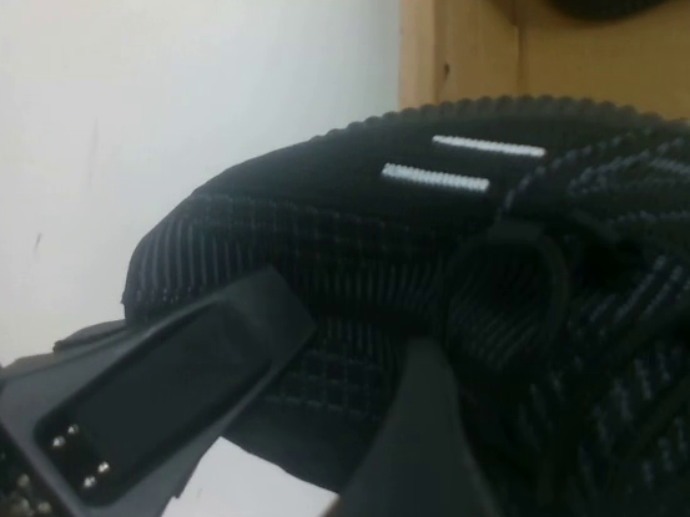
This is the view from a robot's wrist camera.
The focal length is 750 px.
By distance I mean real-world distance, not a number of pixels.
<question>how far pixel (167, 268) from pixel (422, 432)</question>
<answer>113 mm</answer>
<question>I want to know how far pixel (130, 446) is from the camera.</question>
<answer>174 mm</answer>
<question>Depth ordering question: pixel (179, 187) in front of pixel (378, 493) relative to the camera? (Y/N)</question>
<answer>N</answer>
<question>Please report the distance between the lens and pixel (221, 477).</question>
<answer>520 mm</answer>
<question>What's the distance to pixel (167, 268) from the camera position?</question>
<answer>184 mm</answer>
<question>Determine whether pixel (422, 432) is located at a distance greater than 40 mm from the camera. (Y/N)</question>
<answer>Y</answer>
<question>For this image, determine the depth of pixel (366, 13).</question>
<answer>516 mm</answer>
<question>Work out how far pixel (221, 477) is from pixel (130, 446).</question>
<answer>365 mm</answer>
